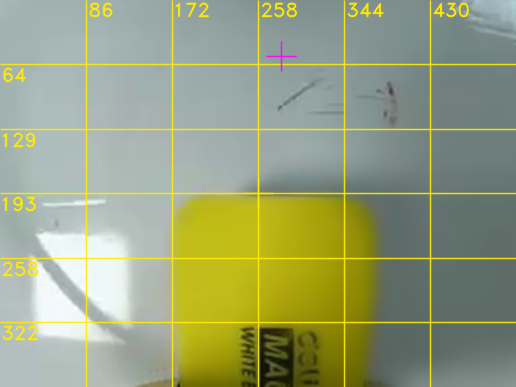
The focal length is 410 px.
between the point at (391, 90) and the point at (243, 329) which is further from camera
the point at (391, 90)
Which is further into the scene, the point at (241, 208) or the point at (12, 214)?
the point at (12, 214)
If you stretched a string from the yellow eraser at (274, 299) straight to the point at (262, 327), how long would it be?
7mm
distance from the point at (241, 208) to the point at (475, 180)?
105mm
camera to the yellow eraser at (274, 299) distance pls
91mm
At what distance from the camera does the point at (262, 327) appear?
91mm
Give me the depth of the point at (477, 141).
148mm
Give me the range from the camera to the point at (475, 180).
147mm
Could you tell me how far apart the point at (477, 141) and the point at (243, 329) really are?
120mm
